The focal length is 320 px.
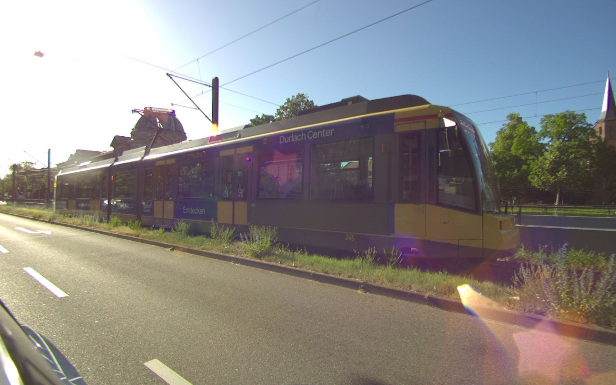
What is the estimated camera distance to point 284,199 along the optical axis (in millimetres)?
7598

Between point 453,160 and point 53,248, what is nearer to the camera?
point 453,160

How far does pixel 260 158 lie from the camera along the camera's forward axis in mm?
9464

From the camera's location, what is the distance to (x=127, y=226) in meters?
12.5

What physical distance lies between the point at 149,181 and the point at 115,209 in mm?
3468

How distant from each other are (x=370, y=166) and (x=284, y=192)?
2335mm

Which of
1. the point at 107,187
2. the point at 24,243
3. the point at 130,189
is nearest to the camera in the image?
the point at 24,243

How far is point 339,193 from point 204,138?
5418mm

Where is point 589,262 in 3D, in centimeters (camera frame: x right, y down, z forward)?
(549, 134, 615)

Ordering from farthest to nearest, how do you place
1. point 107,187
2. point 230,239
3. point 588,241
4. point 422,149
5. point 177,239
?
point 107,187, point 177,239, point 230,239, point 588,241, point 422,149

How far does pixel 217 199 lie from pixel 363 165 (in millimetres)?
4787

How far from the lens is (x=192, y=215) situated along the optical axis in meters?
10.3

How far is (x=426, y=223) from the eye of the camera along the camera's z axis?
5725 millimetres

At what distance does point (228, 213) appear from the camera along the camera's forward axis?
357 inches

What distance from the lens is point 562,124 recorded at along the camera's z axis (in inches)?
2046

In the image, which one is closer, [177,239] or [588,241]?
[588,241]

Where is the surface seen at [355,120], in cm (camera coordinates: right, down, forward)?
(107, -141, 653)

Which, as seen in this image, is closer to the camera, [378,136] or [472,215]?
[472,215]

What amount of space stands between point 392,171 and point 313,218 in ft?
6.52

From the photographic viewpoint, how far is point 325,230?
22.3 feet

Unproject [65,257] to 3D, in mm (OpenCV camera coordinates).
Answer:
(-5892, 1590, 7926)

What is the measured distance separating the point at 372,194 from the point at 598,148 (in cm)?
6641

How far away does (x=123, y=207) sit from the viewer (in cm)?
1402
